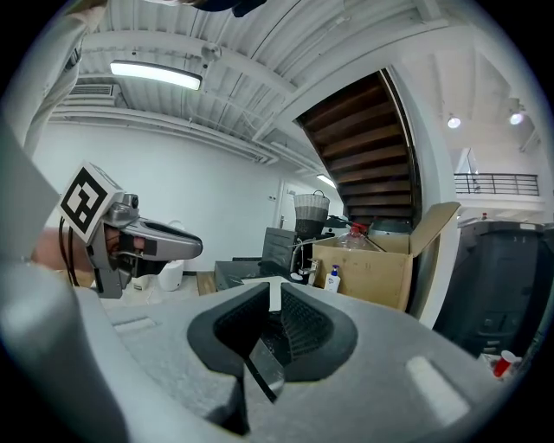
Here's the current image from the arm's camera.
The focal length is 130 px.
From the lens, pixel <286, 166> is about 3254 mm away.
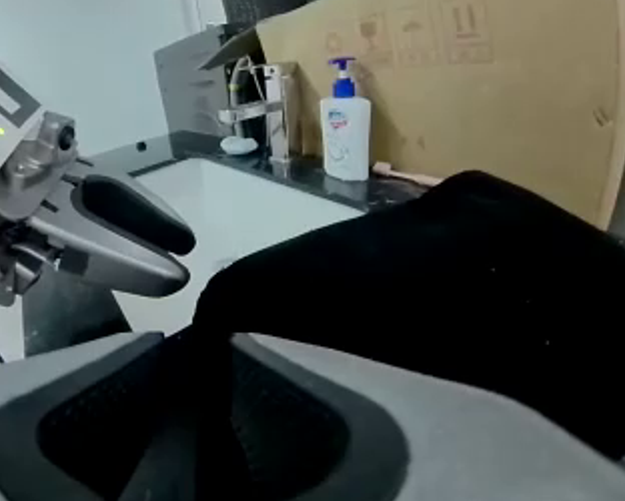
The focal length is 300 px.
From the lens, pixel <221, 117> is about 412 mm away.
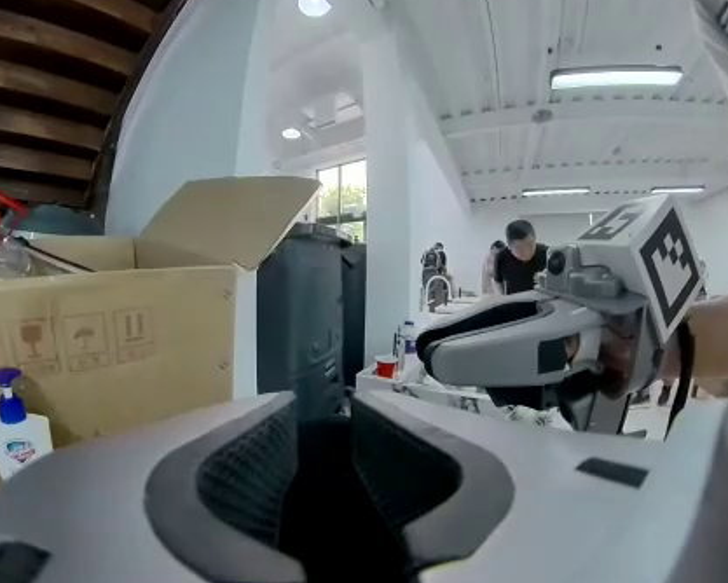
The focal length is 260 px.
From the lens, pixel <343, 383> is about 1292 mm away.
